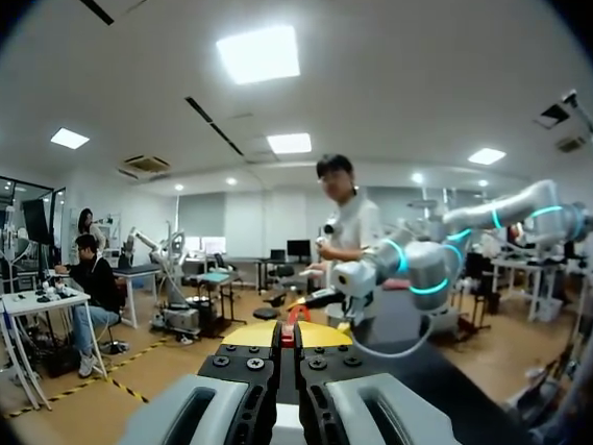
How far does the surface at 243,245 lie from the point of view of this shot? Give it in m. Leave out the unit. 5.20
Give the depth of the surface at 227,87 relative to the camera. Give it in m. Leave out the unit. 1.78
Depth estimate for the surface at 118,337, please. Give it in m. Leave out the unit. 1.71
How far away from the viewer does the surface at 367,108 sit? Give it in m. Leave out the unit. 2.26
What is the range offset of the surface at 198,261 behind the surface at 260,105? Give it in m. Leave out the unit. 2.87
